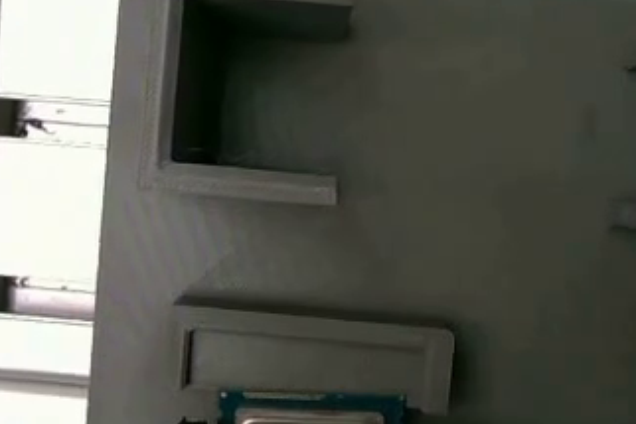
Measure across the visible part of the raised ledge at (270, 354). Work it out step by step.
Actual size ~ 5.7 cm
Endpoints: (171, 346), (451, 370)
Apparent size = sqrt((451 - 171)**2 + (370 - 346)**2) = 281 px
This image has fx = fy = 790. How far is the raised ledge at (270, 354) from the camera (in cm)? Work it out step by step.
Distance from the camera = focal length * actual size / apparent size = 790 * 5.7 / 281 = 16.0 cm
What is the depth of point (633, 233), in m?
0.166
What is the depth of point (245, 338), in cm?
16.1
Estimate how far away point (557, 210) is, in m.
0.166
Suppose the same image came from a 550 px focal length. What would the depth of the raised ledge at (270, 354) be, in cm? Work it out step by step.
Distance from the camera = focal length * actual size / apparent size = 550 * 5.7 / 281 = 11.2 cm
